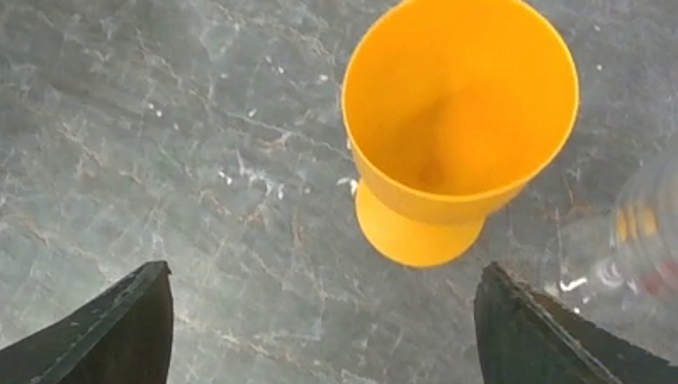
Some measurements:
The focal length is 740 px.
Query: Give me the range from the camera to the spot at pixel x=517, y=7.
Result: It's about 10.7 in away.
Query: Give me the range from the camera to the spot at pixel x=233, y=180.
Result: It's about 16.8 in away.
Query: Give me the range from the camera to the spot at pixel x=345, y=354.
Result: It's about 15.7 in away.
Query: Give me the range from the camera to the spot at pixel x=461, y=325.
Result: It's about 15.9 in away.
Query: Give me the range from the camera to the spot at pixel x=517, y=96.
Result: It's about 12.3 in away.
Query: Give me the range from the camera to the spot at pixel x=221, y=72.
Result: It's about 17.5 in away.
